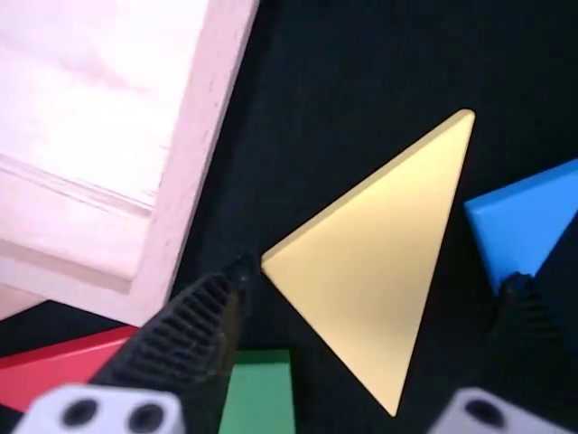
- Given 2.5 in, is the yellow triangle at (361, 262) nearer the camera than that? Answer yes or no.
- no
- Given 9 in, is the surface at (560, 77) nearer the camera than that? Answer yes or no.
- yes
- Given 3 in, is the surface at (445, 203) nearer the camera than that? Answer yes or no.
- no
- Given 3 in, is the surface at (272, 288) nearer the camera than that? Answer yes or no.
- no
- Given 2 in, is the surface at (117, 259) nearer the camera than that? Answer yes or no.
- no
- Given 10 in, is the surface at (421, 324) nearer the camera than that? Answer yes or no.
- yes
